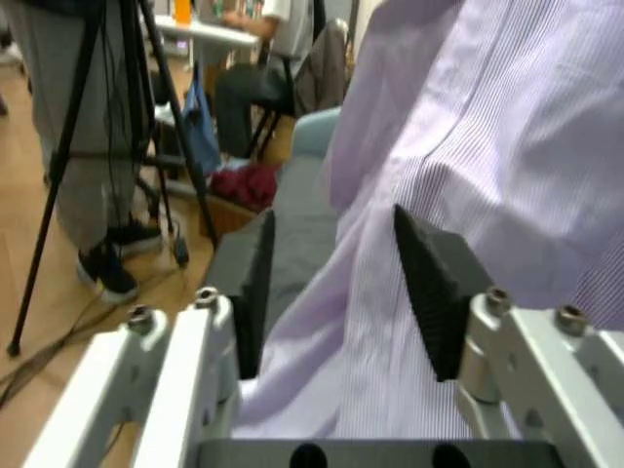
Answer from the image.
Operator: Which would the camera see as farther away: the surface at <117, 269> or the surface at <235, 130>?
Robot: The surface at <235, 130>, it's more distant.
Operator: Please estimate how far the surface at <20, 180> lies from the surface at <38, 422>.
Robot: That's roughly 1.20 meters.
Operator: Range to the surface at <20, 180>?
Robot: Roughly 1.60 meters from the viewpoint.
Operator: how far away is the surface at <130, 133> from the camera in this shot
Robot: Close to 1.01 meters.
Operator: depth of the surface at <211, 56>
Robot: Maybe 1.77 meters.
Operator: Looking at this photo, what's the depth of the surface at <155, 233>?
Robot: It's roughly 1.44 meters from the lens.
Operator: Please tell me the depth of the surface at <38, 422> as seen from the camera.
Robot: About 0.86 meters.
